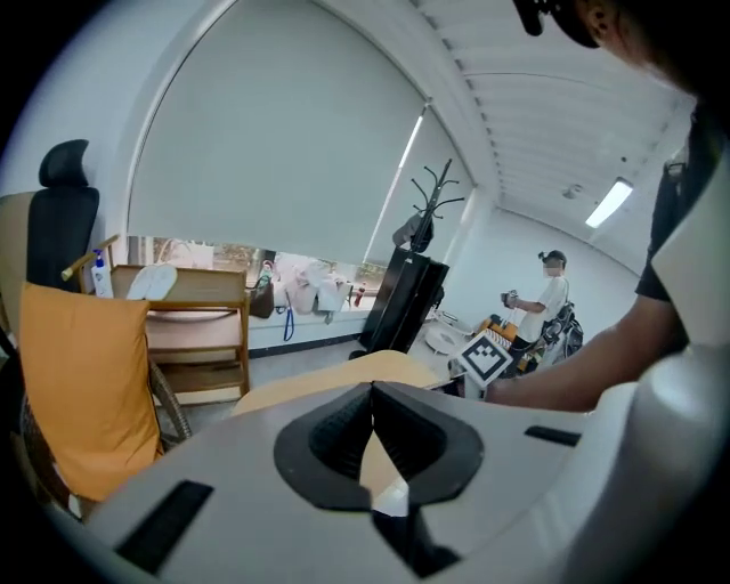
[request] If I drew a straight line from the coat stand near <429, 212> to the spot at pixel <520, 228>, how long would it be (meters)? If something is missing from the image, reply 'missing'.
[reply] approx. 2.99 meters
[request] the spot at pixel <219, 301> or the spot at pixel <422, 140> nearer to camera
[reply] the spot at pixel <219, 301>
